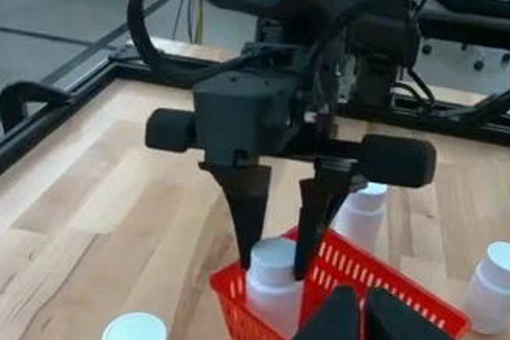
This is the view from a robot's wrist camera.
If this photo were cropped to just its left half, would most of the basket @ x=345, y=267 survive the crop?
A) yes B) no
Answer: B
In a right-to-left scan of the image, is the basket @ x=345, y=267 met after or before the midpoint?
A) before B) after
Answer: A
